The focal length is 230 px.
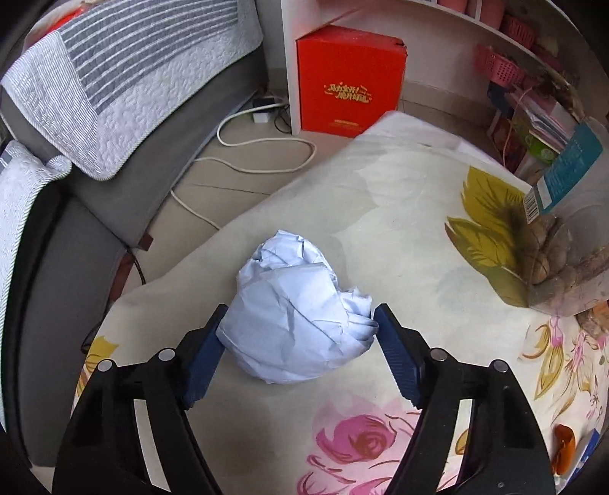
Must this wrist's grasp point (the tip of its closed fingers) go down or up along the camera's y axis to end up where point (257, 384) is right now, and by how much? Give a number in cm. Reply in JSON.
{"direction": "down", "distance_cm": 3.8}

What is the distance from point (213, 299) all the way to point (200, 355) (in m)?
0.079

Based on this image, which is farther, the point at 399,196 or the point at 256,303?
the point at 399,196

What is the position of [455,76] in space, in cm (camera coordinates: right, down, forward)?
(57.4, -65.7, 57.0)

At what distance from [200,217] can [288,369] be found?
46.5 centimetres

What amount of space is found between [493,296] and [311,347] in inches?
5.07

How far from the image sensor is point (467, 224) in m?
0.144

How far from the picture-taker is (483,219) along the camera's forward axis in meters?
0.144

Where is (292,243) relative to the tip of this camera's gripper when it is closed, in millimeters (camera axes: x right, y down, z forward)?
(-8, -39, -9)

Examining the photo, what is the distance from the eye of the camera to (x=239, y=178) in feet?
1.760

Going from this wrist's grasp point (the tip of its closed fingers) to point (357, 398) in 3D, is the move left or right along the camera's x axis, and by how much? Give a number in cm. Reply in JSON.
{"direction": "right", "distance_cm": 2.7}

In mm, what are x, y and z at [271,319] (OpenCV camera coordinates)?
(-13, 28, 89)

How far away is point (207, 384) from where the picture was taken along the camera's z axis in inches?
2.97

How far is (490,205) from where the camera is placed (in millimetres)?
148

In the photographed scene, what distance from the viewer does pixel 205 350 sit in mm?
81

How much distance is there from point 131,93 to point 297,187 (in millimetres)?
389

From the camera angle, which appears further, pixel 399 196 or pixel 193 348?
pixel 399 196

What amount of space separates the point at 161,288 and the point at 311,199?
5.29 inches

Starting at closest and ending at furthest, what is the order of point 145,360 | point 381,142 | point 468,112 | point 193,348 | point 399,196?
1. point 193,348
2. point 145,360
3. point 399,196
4. point 381,142
5. point 468,112

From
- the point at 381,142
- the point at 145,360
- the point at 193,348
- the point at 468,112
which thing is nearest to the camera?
the point at 193,348

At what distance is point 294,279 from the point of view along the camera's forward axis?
0.304 ft

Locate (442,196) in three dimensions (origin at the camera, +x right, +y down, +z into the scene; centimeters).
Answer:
(10.7, -4.0, 15.7)

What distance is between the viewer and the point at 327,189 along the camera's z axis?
0.563ft

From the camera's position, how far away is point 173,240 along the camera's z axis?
0.457 m

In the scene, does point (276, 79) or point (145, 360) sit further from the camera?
point (276, 79)

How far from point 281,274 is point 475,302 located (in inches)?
4.93

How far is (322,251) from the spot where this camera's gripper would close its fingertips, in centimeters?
4.2
